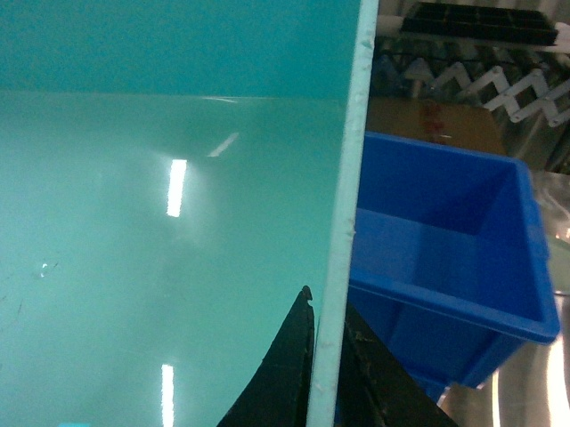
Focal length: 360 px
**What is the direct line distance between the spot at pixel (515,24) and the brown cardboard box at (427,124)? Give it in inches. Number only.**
20.1

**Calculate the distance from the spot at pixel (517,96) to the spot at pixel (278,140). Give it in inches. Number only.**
48.8

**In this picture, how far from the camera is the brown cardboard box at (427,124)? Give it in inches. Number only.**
41.3

